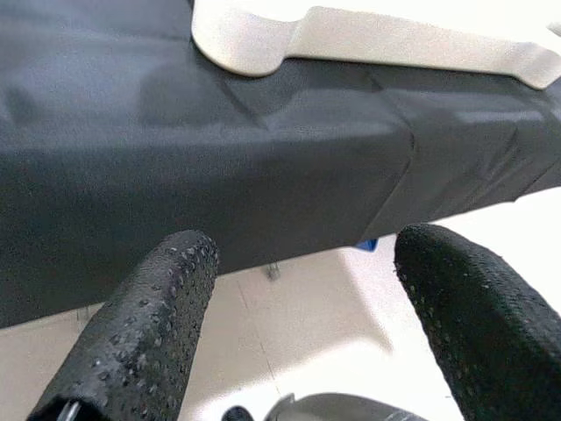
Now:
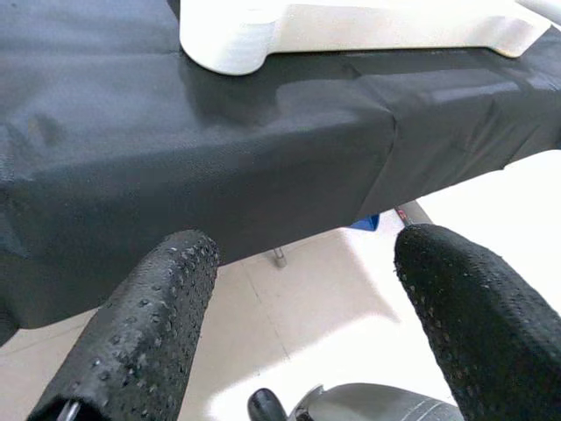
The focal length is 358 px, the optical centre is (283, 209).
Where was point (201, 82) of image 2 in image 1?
[208, 77]
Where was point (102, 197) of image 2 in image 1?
[81, 191]
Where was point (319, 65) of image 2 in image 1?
[337, 72]
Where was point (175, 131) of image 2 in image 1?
[173, 125]
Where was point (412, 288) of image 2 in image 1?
on the gripper
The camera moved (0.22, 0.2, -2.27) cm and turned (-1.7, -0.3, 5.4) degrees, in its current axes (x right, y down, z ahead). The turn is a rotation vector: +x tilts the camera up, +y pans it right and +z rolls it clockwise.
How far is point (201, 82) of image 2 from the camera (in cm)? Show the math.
Match in image 1: (208, 77)
Lens distortion: small
Corrected for the turn = (208, 77) rotated by (1.7, 0.3, -5.4) degrees = (196, 73)
Parallax in y = 73 - 82 = -9 px, too small to triangulate
Estimated depth ≈ 22.9 cm
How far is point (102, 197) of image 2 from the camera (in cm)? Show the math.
Match in image 1: (81, 191)
Lens distortion: small
Corrected for the turn = (81, 191) rotated by (1.7, 0.3, -5.4) degrees = (82, 199)
Parallax in x = 82 - 102 = -20 px
Pixels from centre = 82 - 283 = -201 px
Depth = (focal length · move right - pixels from centre · move ahead) / parallax = (358 · 0.22 - (-201) · (-2.27)) / (-20) = (78.76 - 456.27) / (-20) = -377.51 / (-20) = 18.9 cm
